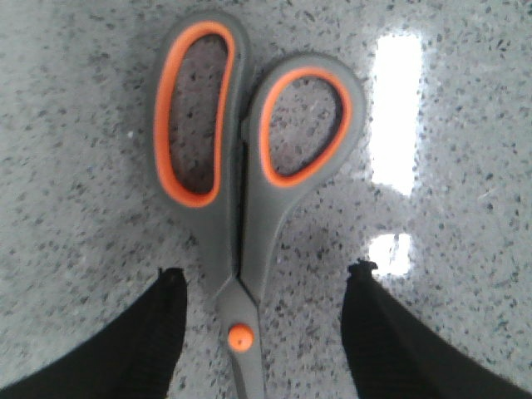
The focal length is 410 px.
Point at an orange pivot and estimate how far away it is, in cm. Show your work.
Position in the image: (241, 337)
Opposite edges: (241, 322), (241, 352)
Span in the image = 352 - 322 = 30 px
Actual span ~ 1.2 cm
Depth = focal length * actual span / span in the image = 410 * 1.2 / 30 = 16.4 cm
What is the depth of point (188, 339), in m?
0.175
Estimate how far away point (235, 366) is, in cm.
16.9
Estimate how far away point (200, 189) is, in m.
0.164
